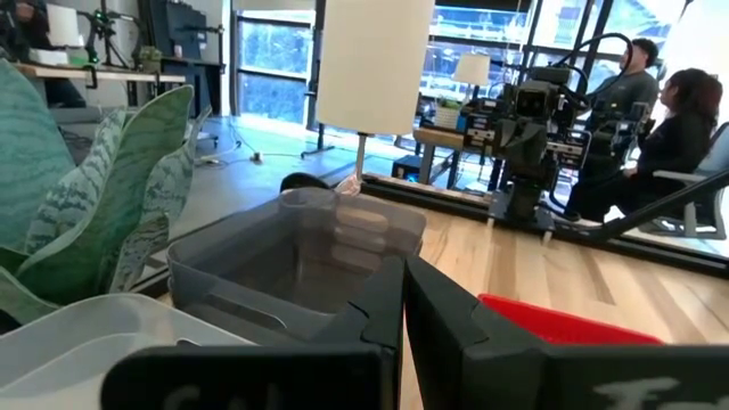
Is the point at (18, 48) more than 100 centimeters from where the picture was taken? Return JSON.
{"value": true}
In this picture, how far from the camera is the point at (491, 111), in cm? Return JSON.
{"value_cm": 60.2}
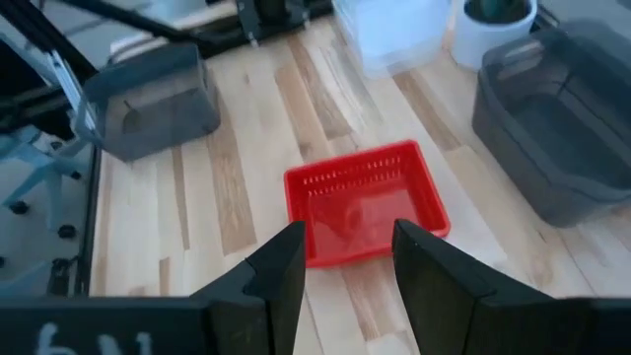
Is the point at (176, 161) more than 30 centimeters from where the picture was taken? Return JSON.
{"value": true}
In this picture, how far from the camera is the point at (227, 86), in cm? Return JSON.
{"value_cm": 57.9}
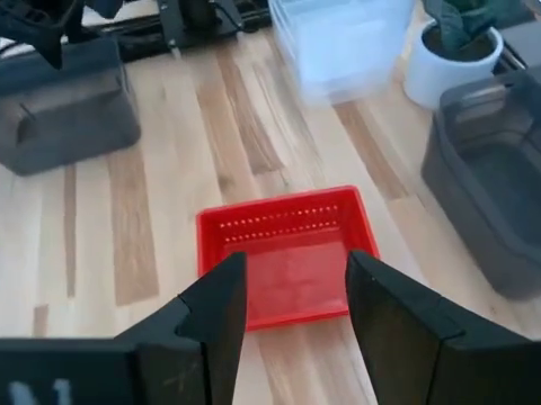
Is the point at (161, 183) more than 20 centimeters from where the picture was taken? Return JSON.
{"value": true}
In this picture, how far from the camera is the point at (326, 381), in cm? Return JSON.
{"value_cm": 33.1}
